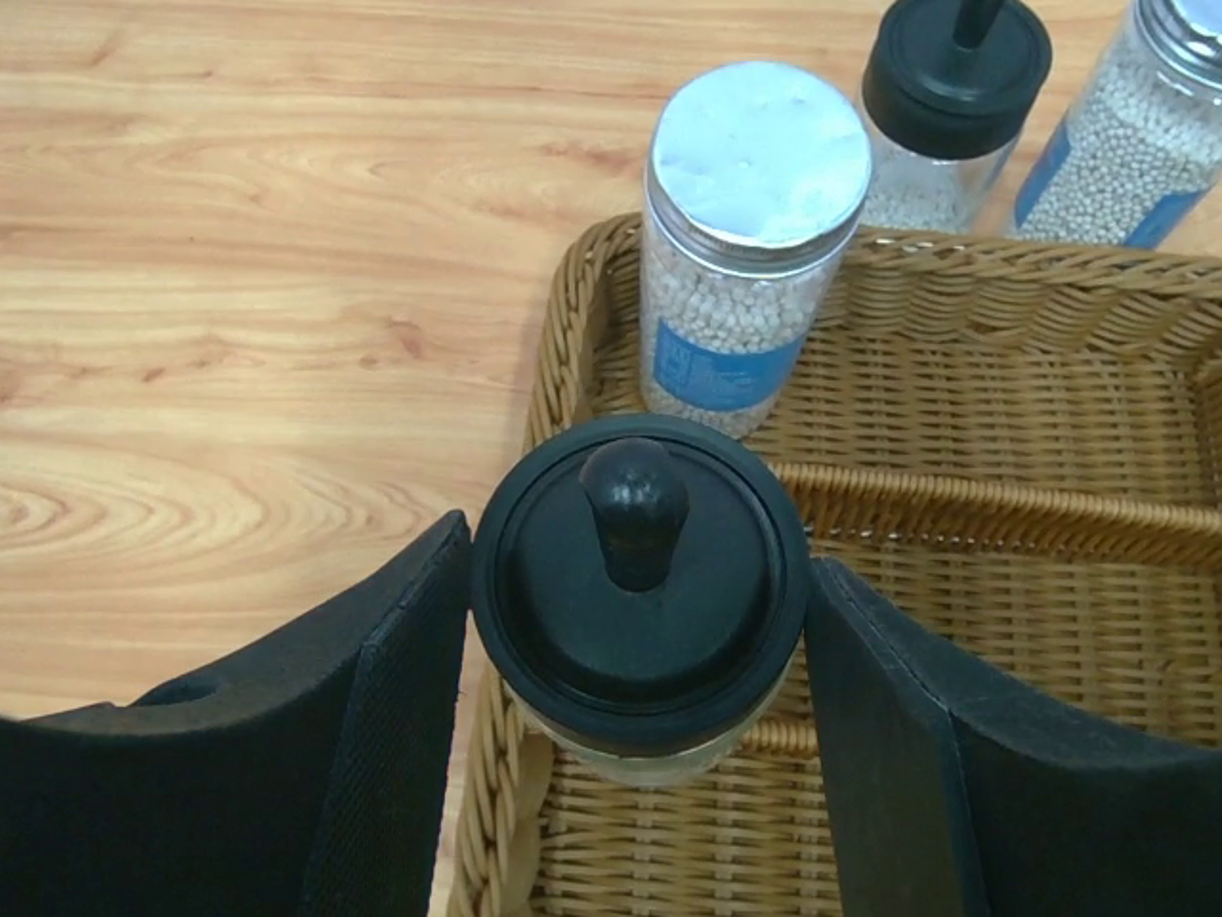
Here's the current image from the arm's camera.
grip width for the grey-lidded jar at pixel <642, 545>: 5.6 cm.
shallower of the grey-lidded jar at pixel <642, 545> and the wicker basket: The grey-lidded jar.
